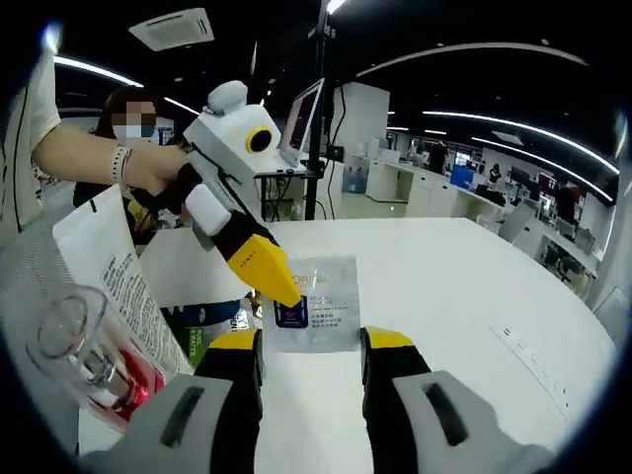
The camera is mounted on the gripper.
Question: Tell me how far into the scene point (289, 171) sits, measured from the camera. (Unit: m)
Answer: 0.492 metres

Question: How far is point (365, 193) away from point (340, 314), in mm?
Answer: 3755 millimetres

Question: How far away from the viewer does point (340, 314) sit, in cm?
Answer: 12.4 centimetres

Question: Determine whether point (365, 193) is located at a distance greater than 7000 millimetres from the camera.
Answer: No

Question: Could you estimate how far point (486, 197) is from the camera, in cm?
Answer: 166.3 centimetres

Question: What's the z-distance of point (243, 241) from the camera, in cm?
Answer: 11.8 centimetres

